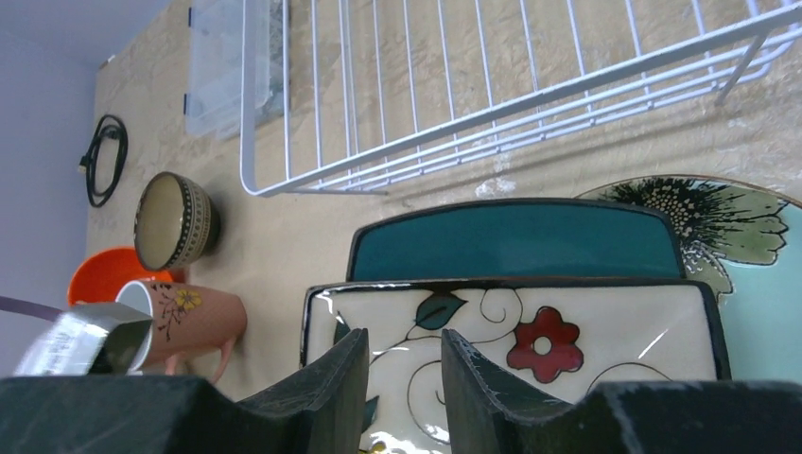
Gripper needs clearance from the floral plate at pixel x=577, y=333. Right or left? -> Left
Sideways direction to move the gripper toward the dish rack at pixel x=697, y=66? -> Right
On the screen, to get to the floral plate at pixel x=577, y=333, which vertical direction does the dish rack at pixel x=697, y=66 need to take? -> Down
